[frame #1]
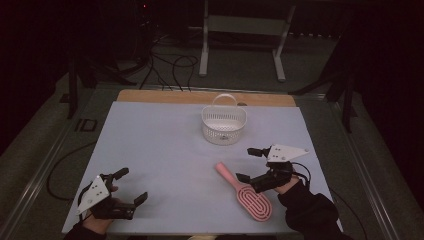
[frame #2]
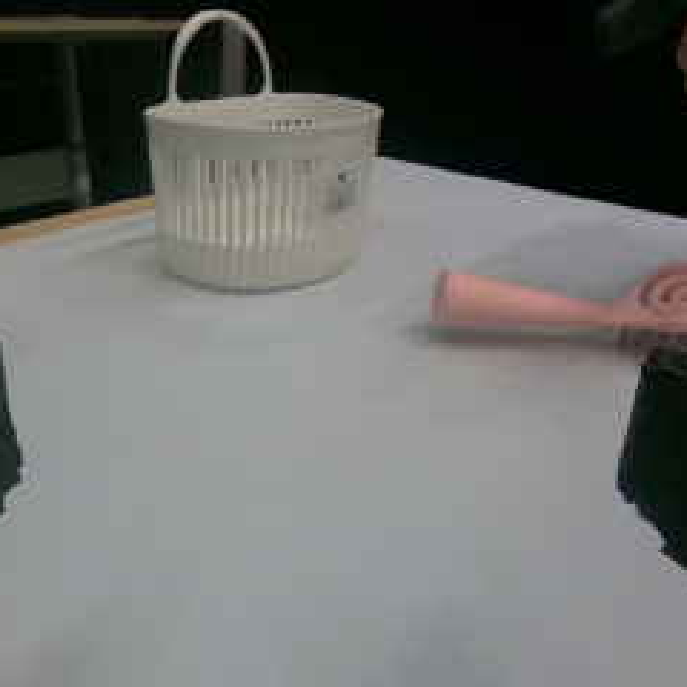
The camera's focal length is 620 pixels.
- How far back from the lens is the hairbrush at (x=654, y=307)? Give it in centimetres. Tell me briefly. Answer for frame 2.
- The camera is 32.2 centimetres from the hairbrush at (x=654, y=307).
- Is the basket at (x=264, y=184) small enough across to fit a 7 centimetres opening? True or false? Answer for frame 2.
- False.
